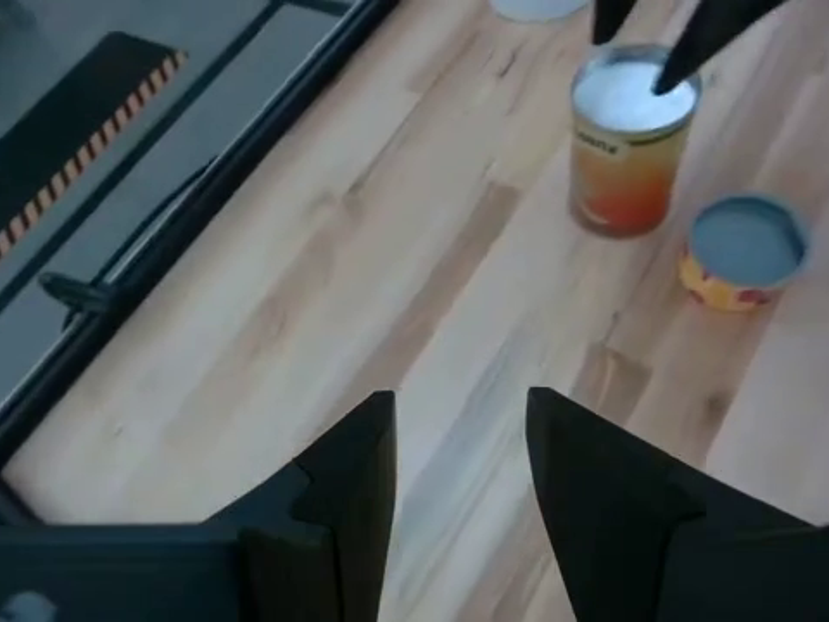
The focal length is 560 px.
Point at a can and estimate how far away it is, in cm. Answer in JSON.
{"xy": [631, 121], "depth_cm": 29.7}
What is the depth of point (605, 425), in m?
0.09
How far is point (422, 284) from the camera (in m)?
0.40
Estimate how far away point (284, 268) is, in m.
0.43
